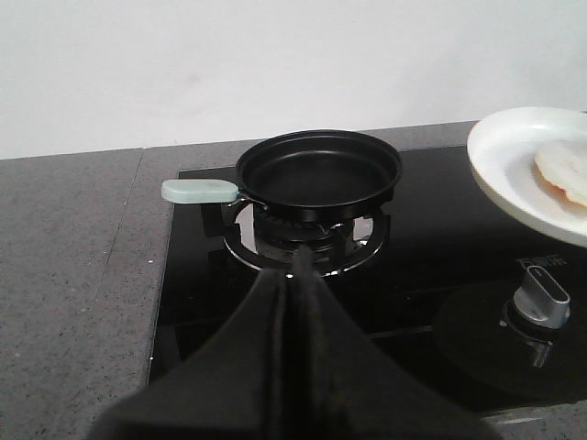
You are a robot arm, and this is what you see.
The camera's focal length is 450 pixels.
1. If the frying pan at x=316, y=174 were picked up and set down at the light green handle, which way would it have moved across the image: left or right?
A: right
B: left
B
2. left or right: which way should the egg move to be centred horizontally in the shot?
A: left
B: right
A
